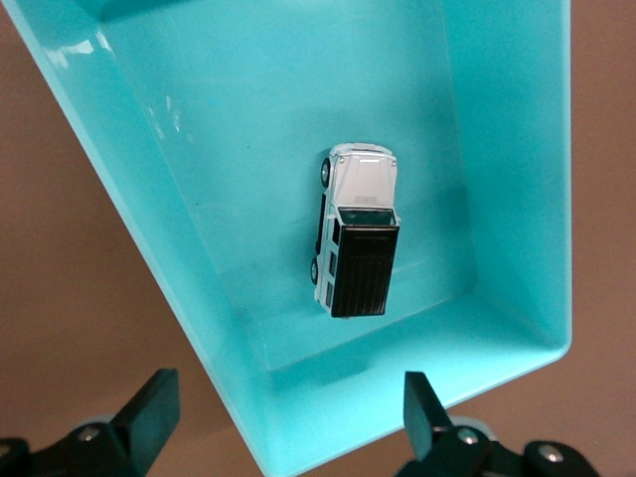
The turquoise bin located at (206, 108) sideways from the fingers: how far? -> 0.064 meters left
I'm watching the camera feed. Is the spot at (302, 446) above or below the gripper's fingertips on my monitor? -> Below
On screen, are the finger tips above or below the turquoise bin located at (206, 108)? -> Below
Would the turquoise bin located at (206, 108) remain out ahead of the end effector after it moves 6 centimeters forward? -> Yes
